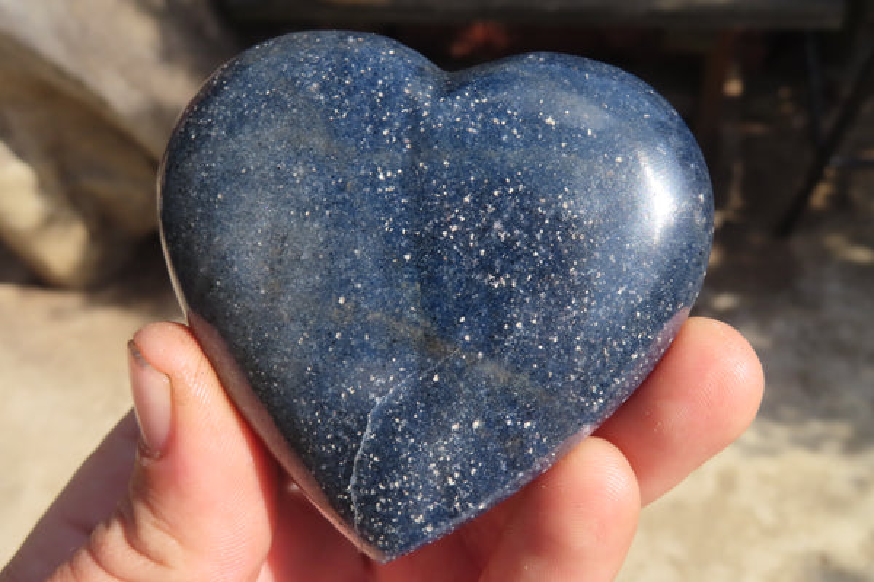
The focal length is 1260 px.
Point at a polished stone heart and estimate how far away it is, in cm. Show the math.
Pixel: (427, 264)
Edges: (174, 268), (707, 259)
Size in pixels = sqrt((707 - 174)^2 + (268 - 259)^2) = 533 px
True size: about 7.5 cm
Distance from the camera = focal length * true size / size in pixels = 1260 * 7.5 / 533 = 17.7 cm
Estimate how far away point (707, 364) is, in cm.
18.7
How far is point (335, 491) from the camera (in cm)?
17.8
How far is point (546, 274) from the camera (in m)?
0.18
